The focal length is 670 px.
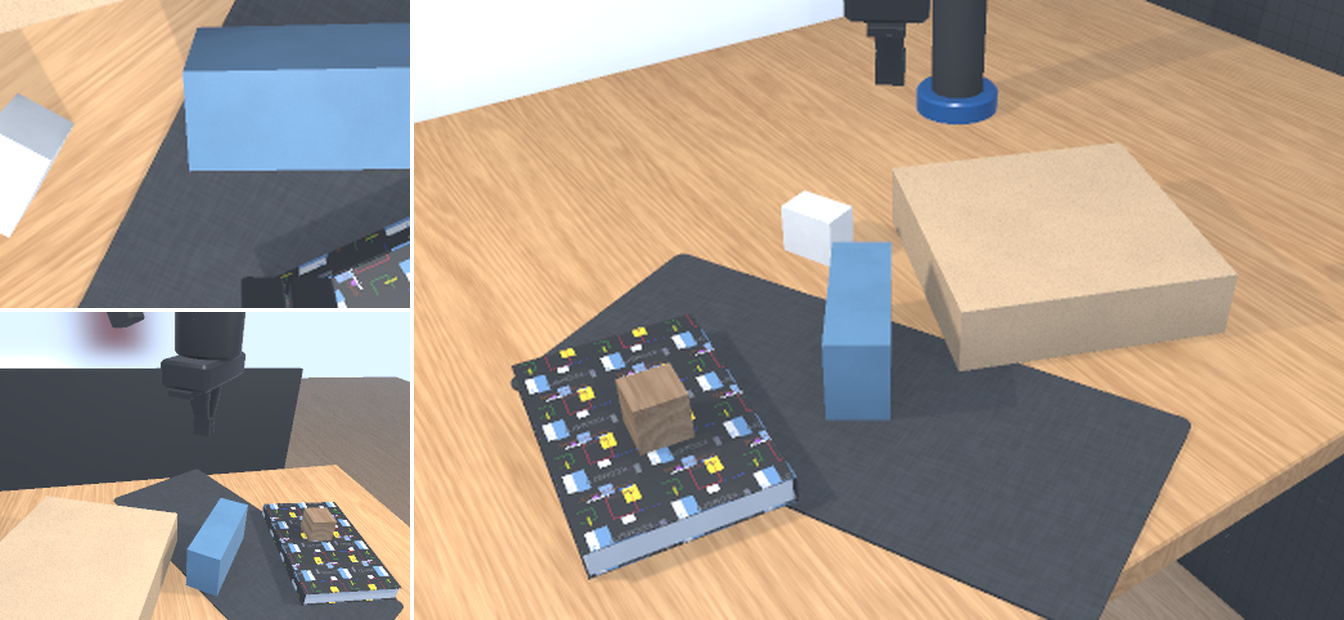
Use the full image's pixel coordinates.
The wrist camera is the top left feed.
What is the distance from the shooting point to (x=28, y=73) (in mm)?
353

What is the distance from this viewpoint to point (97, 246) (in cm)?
39.9

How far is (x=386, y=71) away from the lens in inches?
10.45

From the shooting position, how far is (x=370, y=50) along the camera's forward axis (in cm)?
28.5

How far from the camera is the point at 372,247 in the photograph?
1.202 ft
